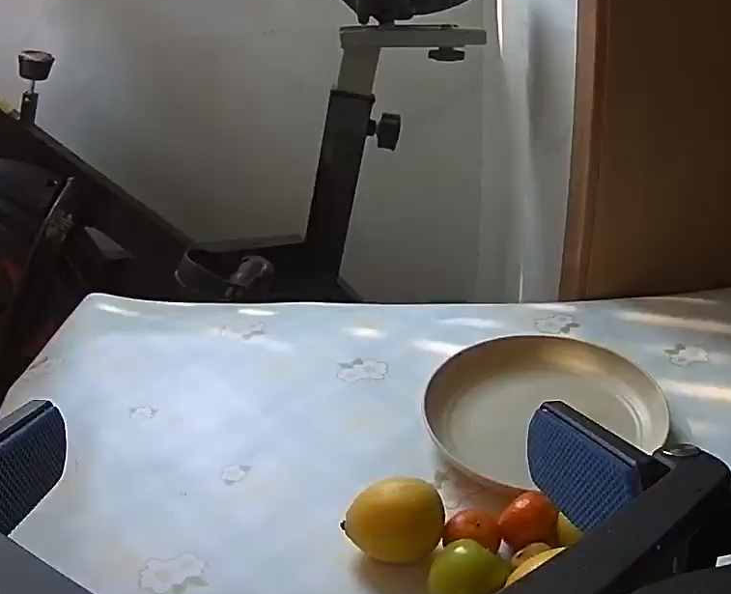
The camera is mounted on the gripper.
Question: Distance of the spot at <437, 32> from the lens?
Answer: The distance between the lens and the spot at <437, 32> is 93.2 cm.

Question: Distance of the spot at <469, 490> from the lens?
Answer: The distance between the lens and the spot at <469, 490> is 50.6 cm.

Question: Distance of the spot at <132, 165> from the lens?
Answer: The distance between the lens and the spot at <132, 165> is 130.6 cm.

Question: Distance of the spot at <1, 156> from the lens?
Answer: The distance between the lens and the spot at <1, 156> is 99.8 cm.

